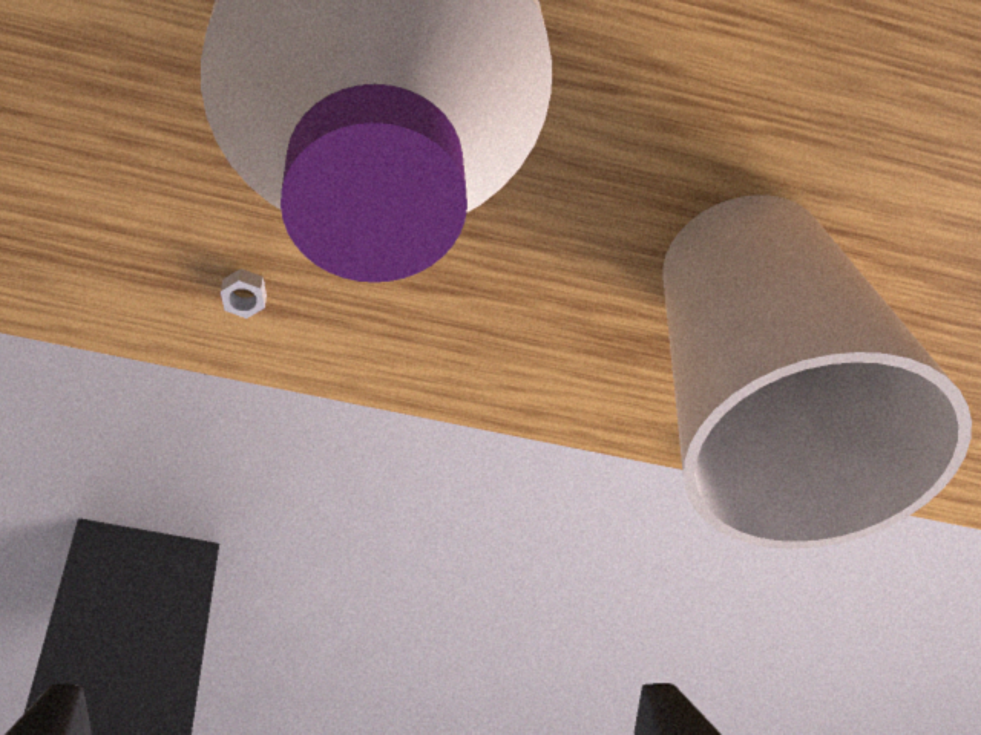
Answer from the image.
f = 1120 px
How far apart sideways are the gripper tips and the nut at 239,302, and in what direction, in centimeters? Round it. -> 4 centimeters to the left
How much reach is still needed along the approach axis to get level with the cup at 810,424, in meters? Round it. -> About 0.17 meters
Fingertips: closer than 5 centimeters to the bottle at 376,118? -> No
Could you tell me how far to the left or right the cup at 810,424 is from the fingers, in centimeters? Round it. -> 13 centimeters to the right
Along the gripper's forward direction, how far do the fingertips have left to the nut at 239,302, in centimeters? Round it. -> About 21 centimeters
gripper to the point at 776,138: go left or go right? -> Right
